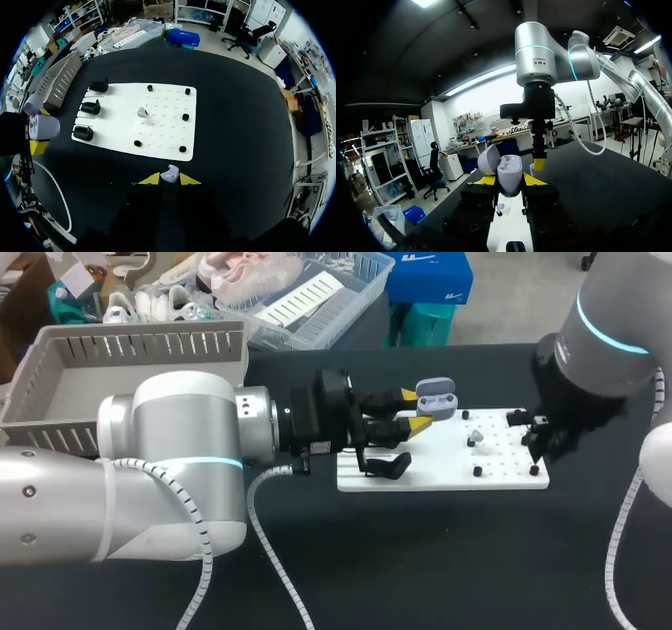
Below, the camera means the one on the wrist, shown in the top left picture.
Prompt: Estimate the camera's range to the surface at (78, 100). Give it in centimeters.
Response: Roughly 24.2 centimeters.

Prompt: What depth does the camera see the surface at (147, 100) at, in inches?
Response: Roughly 8.8 inches.

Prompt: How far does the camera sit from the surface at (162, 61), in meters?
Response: Roughly 0.267 meters.

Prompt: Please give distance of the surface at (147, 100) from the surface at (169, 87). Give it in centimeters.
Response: Roughly 5.8 centimeters.

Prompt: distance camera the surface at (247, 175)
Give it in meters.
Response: Roughly 0.185 meters.

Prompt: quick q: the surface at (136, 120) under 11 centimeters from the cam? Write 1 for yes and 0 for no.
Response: 0

